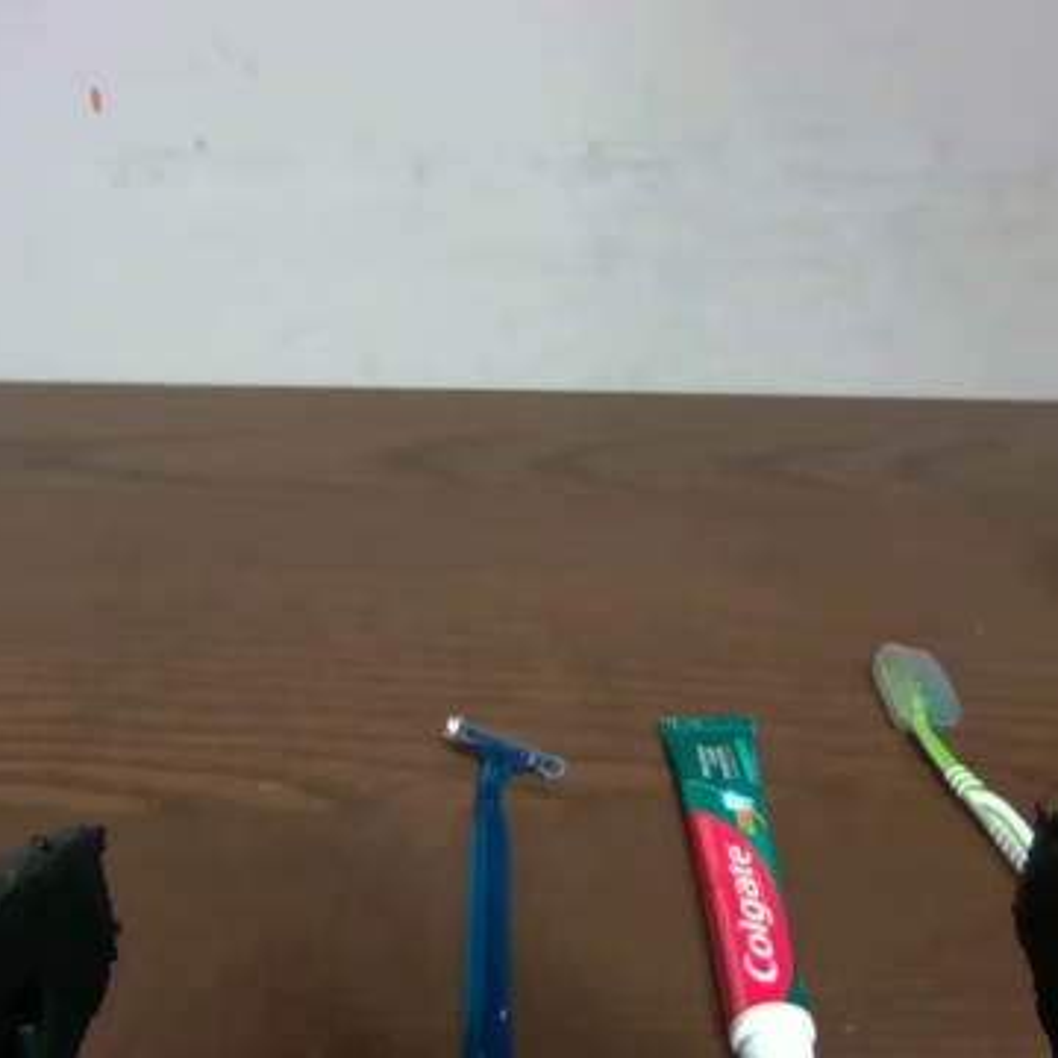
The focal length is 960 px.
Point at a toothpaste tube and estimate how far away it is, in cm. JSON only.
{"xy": [706, 739], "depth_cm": 34.2}
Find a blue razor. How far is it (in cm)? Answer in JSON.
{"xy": [504, 753], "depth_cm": 33.9}
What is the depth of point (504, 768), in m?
0.34
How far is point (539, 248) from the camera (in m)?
0.57
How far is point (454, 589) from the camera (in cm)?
43.2
